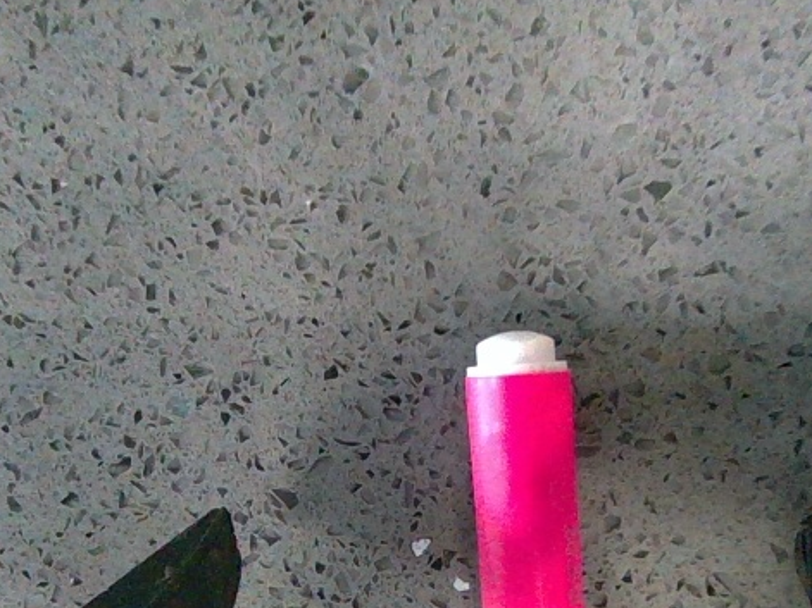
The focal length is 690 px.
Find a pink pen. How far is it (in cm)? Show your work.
Location: (516, 386)
Opposite edges: (480, 562), (581, 555)
Size in pixels = √((581 − 480)² + (562 − 555)²) = 101 px
Real size ≈ 1.4 cm
Depth = focal length × real size / size in pixels = 690 × 1.4 / 101 = 9.6 cm
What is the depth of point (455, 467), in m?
0.107
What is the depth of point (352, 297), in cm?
10.8
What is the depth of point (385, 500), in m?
0.108
